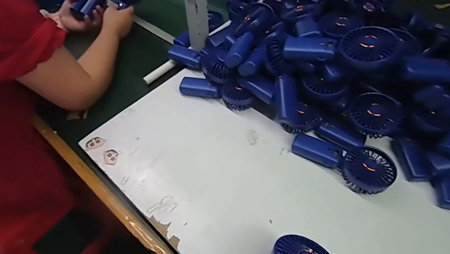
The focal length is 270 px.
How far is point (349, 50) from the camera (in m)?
0.446
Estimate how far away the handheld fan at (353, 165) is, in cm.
50.5
